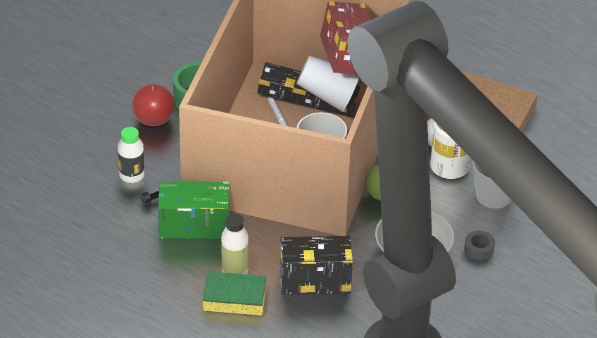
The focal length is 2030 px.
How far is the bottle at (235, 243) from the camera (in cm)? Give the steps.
True size: about 4.3 cm
Edges: (222, 243), (248, 243)
Apparent size = 248 - 222 = 26 px
Depth = focal length * true size / apparent size = 2030 * 4.3 / 26 = 335.7 cm
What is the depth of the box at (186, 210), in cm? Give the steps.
True size: about 12.0 cm
Edges: (158, 210), (229, 210)
Apparent size = 229 - 158 = 71 px
Depth = focal length * true size / apparent size = 2030 * 12.0 / 71 = 343.1 cm
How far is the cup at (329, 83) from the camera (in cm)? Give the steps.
True size: about 10.0 cm
Edges: (301, 70), (352, 94)
Apparent size = sqrt((352 - 301)^2 + (94 - 70)^2) = 56 px
Depth = focal length * true size / apparent size = 2030 * 10.0 / 56 = 362.5 cm
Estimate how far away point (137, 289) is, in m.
3.42
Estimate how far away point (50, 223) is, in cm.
353.3
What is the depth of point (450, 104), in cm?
283.6
